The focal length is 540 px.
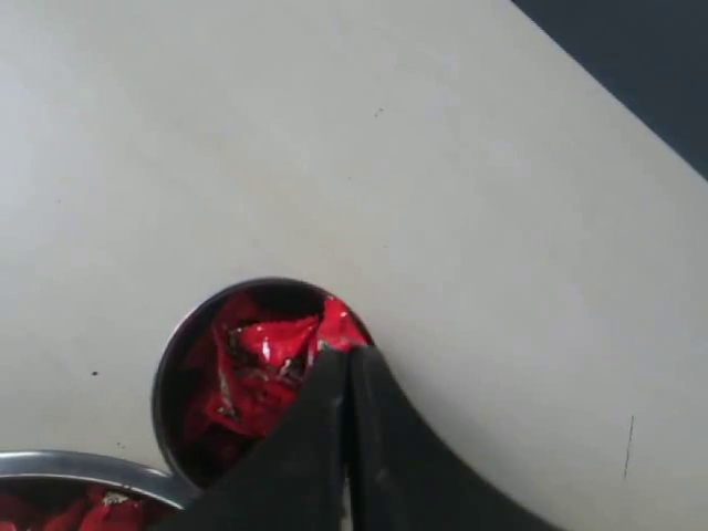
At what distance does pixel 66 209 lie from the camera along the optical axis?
232 mm

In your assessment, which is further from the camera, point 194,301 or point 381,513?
point 194,301

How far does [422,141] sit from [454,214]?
39 millimetres

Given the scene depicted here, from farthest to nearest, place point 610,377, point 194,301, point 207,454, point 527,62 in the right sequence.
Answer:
point 527,62 → point 610,377 → point 194,301 → point 207,454

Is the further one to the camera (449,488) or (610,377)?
(610,377)

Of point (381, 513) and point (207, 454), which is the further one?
point (207, 454)

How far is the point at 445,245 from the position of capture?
0.838 feet

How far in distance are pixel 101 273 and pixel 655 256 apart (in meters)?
0.26

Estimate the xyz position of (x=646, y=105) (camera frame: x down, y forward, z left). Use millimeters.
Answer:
(-71, 285, -152)

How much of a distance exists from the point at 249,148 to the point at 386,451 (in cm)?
19.5

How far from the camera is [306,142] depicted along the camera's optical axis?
0.26 m

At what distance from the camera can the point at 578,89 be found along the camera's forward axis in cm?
28.5

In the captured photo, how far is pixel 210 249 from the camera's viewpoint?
23.8cm

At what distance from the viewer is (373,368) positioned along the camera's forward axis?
104 millimetres

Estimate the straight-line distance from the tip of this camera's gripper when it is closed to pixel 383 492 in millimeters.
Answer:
54

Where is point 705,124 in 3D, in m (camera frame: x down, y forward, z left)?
(-0.060, 0.279, -0.179)

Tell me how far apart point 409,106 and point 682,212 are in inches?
5.84

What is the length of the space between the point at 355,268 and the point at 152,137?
10.8 centimetres

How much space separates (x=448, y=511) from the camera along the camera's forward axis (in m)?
0.06

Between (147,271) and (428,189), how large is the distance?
5.19 inches

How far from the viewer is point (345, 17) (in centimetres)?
27.3

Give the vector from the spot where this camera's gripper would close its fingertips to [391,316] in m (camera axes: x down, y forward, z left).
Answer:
(0.001, 0.124, -0.018)

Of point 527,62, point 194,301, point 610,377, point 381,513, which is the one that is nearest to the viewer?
point 381,513

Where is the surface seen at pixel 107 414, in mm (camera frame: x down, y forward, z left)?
(68, 218, 97)

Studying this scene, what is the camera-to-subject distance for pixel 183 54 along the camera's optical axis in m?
0.26

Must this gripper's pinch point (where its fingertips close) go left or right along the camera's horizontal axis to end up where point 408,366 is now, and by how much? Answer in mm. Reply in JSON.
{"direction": "right", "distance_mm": 26}

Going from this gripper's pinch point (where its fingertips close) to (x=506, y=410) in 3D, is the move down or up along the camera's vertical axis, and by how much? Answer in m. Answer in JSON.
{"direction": "down", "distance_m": 0.043}
